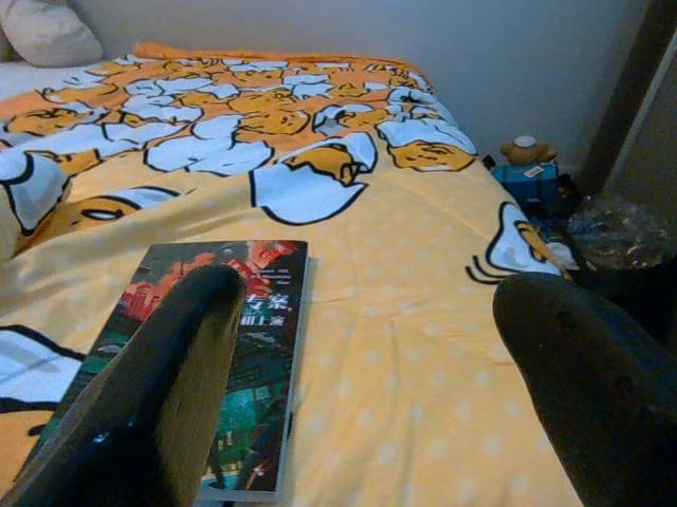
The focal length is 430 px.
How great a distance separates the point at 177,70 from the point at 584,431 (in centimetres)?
116.7

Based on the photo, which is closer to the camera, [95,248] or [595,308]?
[595,308]

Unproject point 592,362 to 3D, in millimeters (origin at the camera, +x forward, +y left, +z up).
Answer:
(70, -42, -19)

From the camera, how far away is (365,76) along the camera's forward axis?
1024 millimetres

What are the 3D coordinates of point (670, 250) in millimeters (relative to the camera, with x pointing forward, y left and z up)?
(920, -716, -6)

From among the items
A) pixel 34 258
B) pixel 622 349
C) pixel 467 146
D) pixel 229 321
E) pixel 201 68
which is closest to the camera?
pixel 622 349

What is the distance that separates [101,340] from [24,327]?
0.057 m

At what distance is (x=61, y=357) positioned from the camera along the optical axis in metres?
0.284

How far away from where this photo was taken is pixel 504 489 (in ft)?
0.761

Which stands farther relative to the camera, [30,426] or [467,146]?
[467,146]

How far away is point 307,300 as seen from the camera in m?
0.328

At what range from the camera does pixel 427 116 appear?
0.767m

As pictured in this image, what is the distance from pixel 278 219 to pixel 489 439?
0.877ft

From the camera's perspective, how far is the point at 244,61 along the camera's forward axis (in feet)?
3.761

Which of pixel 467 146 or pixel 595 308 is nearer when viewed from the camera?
pixel 595 308

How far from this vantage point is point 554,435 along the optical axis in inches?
3.24

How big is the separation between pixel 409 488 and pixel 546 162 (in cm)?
116.4

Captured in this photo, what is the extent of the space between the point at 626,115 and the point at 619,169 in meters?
0.147

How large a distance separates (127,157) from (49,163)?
0.593 ft

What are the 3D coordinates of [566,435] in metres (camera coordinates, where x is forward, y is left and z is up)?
(0.078, -0.042, -0.035)

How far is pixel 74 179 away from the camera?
514mm

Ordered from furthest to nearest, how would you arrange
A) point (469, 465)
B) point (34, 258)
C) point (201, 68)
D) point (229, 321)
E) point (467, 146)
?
point (201, 68)
point (467, 146)
point (34, 258)
point (469, 465)
point (229, 321)

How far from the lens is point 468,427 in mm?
254
